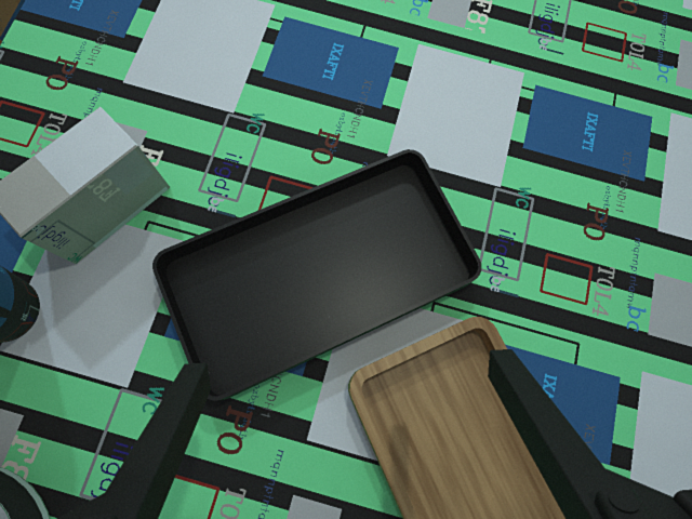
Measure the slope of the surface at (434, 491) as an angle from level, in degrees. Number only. 0
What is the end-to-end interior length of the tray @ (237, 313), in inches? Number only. 6.1
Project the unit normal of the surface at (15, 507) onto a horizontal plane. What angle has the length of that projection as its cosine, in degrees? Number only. 0
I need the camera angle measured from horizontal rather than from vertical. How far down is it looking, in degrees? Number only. 75
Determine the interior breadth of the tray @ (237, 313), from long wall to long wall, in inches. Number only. 3.1
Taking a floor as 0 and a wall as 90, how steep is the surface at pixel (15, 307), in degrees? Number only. 82
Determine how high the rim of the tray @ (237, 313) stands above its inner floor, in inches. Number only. 0.6
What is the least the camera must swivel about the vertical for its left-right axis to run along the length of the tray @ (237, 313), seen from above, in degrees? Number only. 25
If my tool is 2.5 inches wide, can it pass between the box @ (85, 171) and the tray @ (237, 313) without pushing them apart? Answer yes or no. no
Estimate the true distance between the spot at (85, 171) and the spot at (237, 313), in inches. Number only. 4.0
